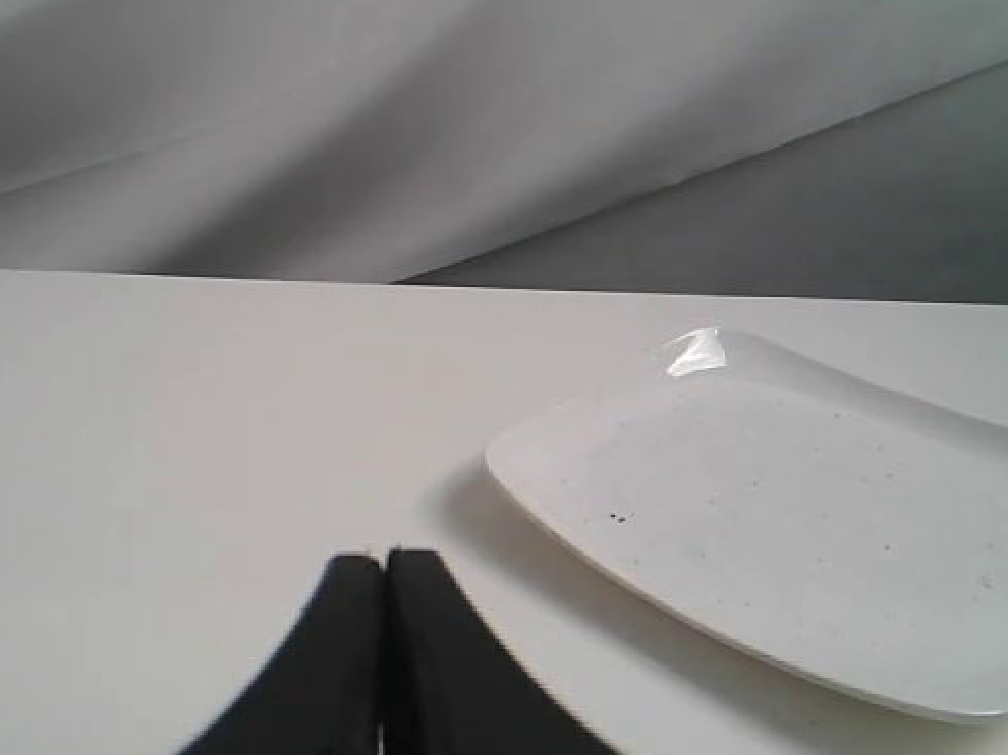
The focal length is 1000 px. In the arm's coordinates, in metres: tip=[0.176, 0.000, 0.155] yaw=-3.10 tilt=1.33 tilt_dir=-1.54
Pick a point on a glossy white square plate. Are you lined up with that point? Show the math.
Glossy white square plate: pixel (787, 515)
Where the gripper would land if lowered vertically: below the picture
Error right in the picture ≈ 0.183 m
Error up in the picture ≈ 0.251 m
Picture right, in the arm's axes = (cos(yaw), sin(yaw)) = (cos(-3.10), sin(-3.10)) = (-0.999, -0.042)
Picture up, in the arm's axes = (-sin(yaw), cos(yaw)) = (0.042, -0.999)
Move = error right × picture right + error up × picture up = 0.183 × (-0.999, -0.042) + 0.251 × (0.042, -0.999) = (-0.172, -0.258) m
New position = tip + move = (0.176, 0.000) + (-0.172, -0.258) = (0.004, -0.258) m
Distance to move = √((-0.172)² + (-0.258)²) = 0.310 m
Lined up (within 0.02 m)? 0.310 ≥ 0.02, so no
